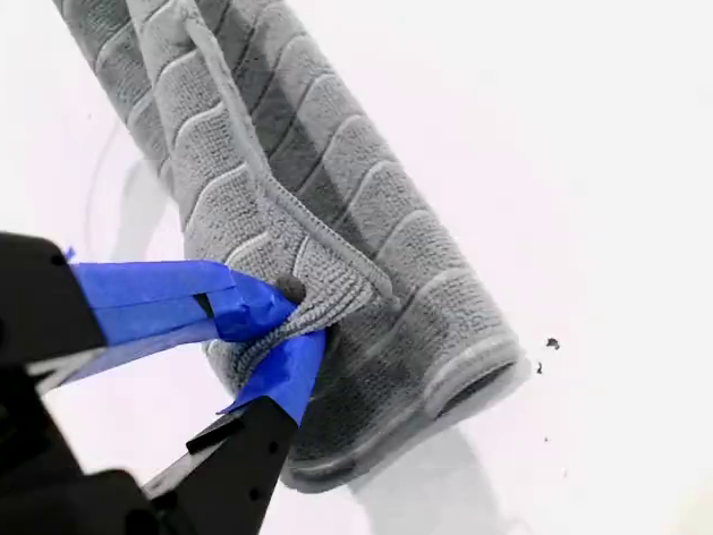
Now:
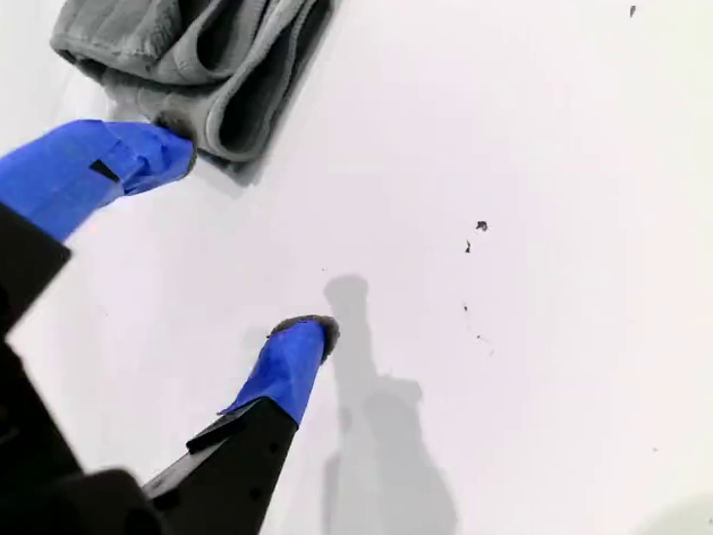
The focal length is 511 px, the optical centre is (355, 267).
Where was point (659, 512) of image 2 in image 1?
out of view
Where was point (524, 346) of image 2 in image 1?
[587, 432]
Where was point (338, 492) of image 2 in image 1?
out of view
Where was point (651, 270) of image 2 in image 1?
out of view
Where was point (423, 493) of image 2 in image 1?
out of view
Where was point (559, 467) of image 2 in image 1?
out of view
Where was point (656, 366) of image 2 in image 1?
out of view
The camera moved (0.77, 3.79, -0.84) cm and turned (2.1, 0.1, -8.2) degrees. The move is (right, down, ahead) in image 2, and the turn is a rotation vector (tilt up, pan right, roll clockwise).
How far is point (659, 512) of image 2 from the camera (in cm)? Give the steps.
Match in image 1: out of view, so can't triangulate
Depth by eye ≈ 13.0 cm
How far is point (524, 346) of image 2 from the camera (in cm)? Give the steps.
Match in image 1: (587, 432)
Lens distortion: small
With the camera's turn undone = (587, 432) rotated by (-2.1, -0.1, 8.2) degrees = (562, 485)
Disparity in y = 485 − 346 = 139 px
Pixels from centre = 485 − 267 = 218 px
Depth = (focal length × move down − pixels from centre × move ahead) ÷ disparity = (511 × 3.79 − 218 × (-0.84)) ÷ 139 = (1936.69 − (-183.12)) ÷ 139 = 2119.81 ÷ 139 = 15.3 cm
